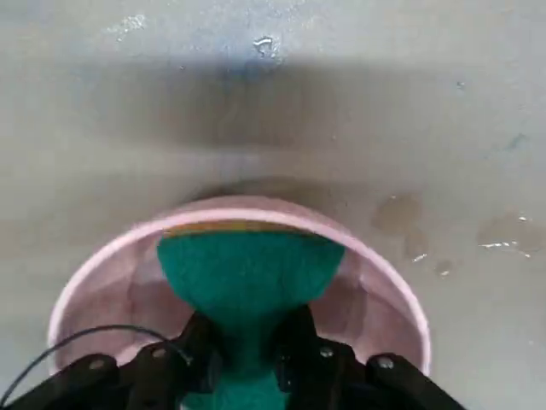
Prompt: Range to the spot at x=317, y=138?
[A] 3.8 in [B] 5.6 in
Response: B

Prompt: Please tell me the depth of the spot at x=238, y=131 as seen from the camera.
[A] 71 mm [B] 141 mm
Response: B

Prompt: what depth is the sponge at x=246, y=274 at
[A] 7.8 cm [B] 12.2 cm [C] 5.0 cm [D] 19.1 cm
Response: B

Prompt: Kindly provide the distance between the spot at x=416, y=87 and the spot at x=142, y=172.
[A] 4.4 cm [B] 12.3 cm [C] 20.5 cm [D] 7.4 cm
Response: B

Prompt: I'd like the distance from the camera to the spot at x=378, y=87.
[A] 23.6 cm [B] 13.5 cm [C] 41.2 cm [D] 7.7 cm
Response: B

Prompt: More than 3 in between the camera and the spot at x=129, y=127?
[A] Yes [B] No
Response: A

